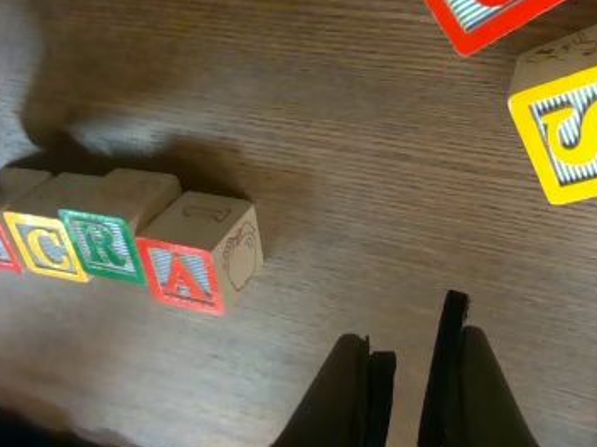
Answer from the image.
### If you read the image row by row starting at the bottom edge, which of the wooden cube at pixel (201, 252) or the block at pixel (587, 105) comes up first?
the wooden cube

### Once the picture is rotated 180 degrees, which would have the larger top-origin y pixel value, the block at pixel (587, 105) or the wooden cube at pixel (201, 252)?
the block

